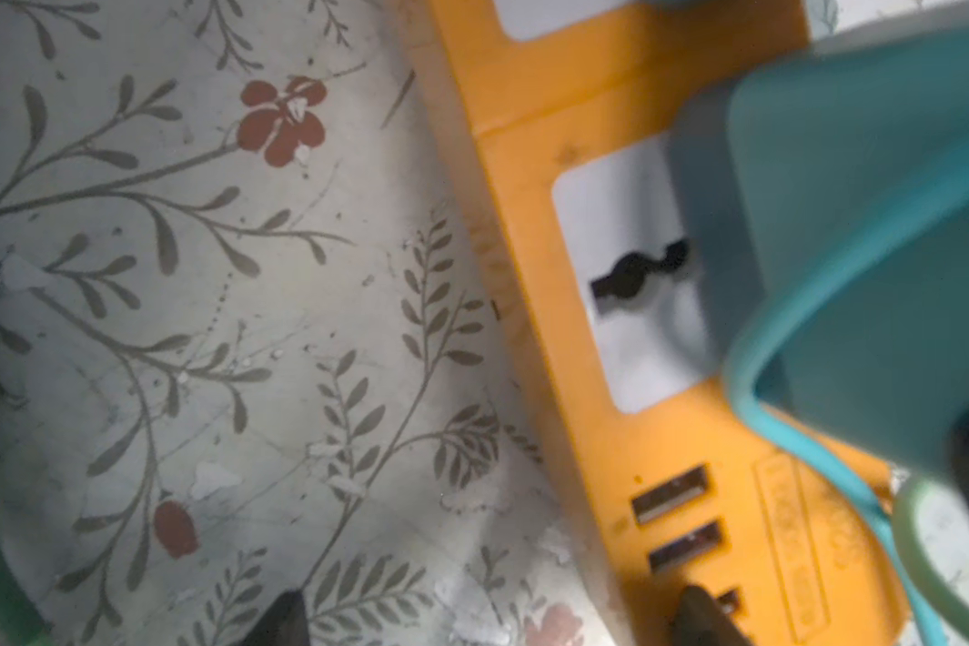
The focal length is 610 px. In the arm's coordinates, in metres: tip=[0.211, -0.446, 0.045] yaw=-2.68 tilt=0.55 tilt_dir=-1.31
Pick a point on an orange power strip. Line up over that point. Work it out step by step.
Orange power strip: at (564, 107)
Where the gripper would land: (466, 543)
Error right in the picture ≈ 0.009 m
Error up in the picture ≈ 0.069 m
Picture right, in the arm's axes = (cos(yaw), sin(yaw)) = (cos(-2.68), sin(-2.68)) = (-0.895, -0.445)
Picture up, in the arm's axes = (-sin(yaw), cos(yaw)) = (0.445, -0.895)
Move = error right × picture right + error up × picture up = 0.009 × (-0.895, -0.445) + 0.069 × (0.445, -0.895) = (0.023, -0.066) m
Goal = tip + move = (0.211, -0.446) + (0.023, -0.066) = (0.234, -0.512) m
Length of the move = √(0.023² + (-0.066)²) = 0.070 m
Lined up before the move (within 0.02 m)? 0.070 ≥ 0.02, so no
